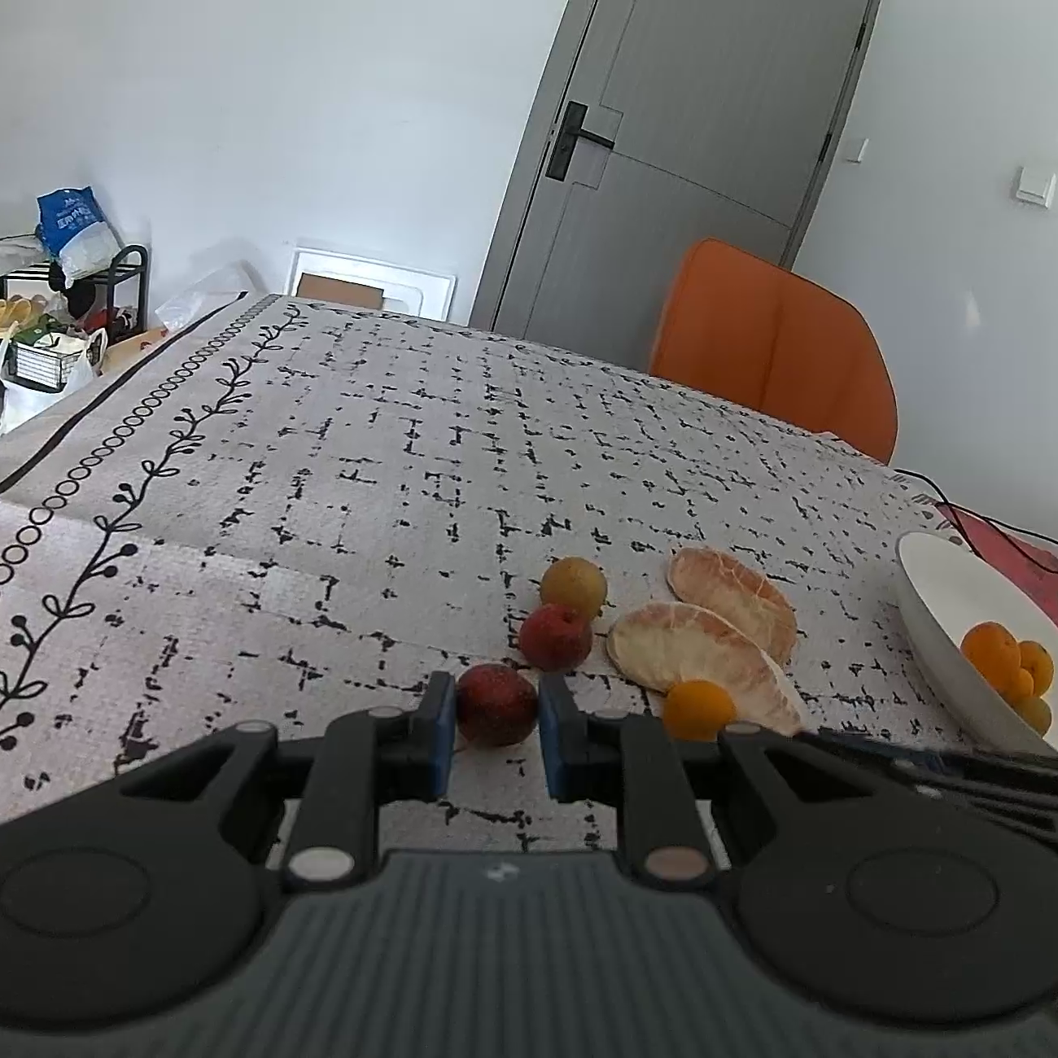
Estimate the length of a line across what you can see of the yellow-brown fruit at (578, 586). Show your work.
Actual span ≈ 2.4 cm
Opposite edges: (544, 575), (606, 596)
Span in pixels = √((606 − 544)² + (596 − 575)²) = 65 px
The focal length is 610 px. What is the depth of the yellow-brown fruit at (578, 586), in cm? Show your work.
Distance from the camera = focal length × actual span / span in pixels = 610 × 2.4 / 65 = 22.5 cm
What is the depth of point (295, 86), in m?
1.221
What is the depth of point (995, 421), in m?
0.845
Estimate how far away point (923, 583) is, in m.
0.319
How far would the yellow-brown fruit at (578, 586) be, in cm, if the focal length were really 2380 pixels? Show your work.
Distance from the camera = focal length × actual span / span in pixels = 2380 × 2.4 / 65 = 87.9 cm
